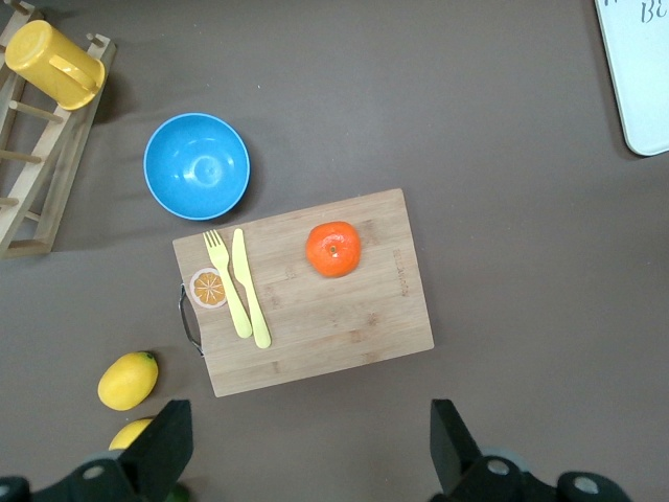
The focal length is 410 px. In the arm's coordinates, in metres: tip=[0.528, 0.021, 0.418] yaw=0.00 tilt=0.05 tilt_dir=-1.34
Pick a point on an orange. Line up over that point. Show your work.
Orange: at (332, 243)
Spot straight below the gripper: (326, 264)
Offset right in the picture ≈ 0.009 m
Offset up in the picture ≈ 0.028 m
Picture right, in the arm's axes = (cos(yaw), sin(yaw)) = (cos(0.00), sin(0.00)) = (1.000, 0.000)
Picture up, in the arm's axes = (-sin(yaw), cos(yaw)) = (0.000, 1.000)
Move = offset right × picture right + offset up × picture up = 0.009 × (1.000, 0.000) + 0.028 × (0.000, 1.000) = (0.009, 0.028) m
Goal = tip + move = (0.528, 0.021) + (0.009, 0.028) = (0.537, 0.049) m
Length of the move = √(0.009² + 0.028²) = 0.029 m
Lined up to begin with (within 0.02 m)? 0.029 ≥ 0.02, so no
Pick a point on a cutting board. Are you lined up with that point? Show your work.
Cutting board: at (361, 318)
Spot straight below the gripper: (326, 264)
Offset right in the picture ≈ 0.047 m
Offset up in the picture ≈ -0.087 m
Picture right, in the arm's axes = (cos(yaw), sin(yaw)) = (cos(0.00), sin(0.00)) = (1.000, 0.000)
Picture up, in the arm's axes = (-sin(yaw), cos(yaw)) = (0.000, 1.000)
Move = offset right × picture right + offset up × picture up = 0.047 × (1.000, 0.000) + (-0.087) × (0.000, 1.000) = (0.047, -0.087) m
Goal = tip + move = (0.528, 0.021) + (0.047, -0.087) = (0.575, -0.066) m
Length of the move = √(0.047² + (-0.087)²) = 0.099 m
Lined up (within 0.02 m)? 0.099 ≥ 0.02, so no
